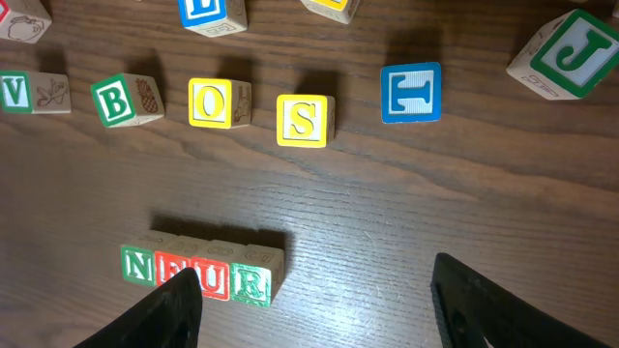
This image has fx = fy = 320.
Measured against the claw, the wooden cube at pixel (24,17) lies left.
From the fingertips, the distance to the wooden block at pixel (306,111) comes to 4.4 inches.
Moving straight along its axis, the tool tip reaches the level of the wooden cube at pixel (24,17) after 7.1 inches.
